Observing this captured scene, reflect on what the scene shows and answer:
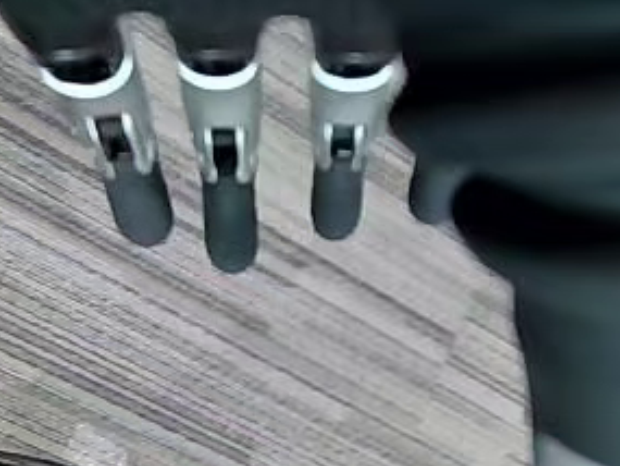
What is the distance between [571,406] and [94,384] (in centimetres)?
53.6

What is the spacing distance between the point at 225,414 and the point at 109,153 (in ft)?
1.56

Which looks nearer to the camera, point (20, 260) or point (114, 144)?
point (114, 144)

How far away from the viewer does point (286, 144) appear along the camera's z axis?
0.69 metres

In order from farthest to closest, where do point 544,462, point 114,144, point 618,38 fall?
point 114,144 → point 544,462 → point 618,38

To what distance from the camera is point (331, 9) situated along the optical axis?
78 mm

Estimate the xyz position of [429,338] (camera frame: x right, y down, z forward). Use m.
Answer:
(0.126, 0.110, 0.682)

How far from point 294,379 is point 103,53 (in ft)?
1.75

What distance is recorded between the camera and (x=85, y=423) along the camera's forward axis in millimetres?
544

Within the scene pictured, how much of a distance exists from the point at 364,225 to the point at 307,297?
10.1 cm

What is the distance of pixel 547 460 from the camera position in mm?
87

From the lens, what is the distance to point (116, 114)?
5.27 inches

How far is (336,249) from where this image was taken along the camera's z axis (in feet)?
2.21

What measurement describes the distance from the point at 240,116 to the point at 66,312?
463mm

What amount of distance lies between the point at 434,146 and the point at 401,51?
0.41 inches

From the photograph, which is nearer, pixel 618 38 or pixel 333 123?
pixel 618 38

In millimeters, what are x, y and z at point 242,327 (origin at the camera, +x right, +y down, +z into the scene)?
(-64, 89, 614)

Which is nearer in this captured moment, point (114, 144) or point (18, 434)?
point (114, 144)

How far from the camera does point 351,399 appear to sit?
0.63 m

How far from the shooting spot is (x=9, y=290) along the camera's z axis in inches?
21.88

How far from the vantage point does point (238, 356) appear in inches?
23.82

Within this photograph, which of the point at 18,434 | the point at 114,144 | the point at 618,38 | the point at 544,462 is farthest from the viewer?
the point at 18,434

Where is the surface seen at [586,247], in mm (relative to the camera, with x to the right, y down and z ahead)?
(27, 2, 67)
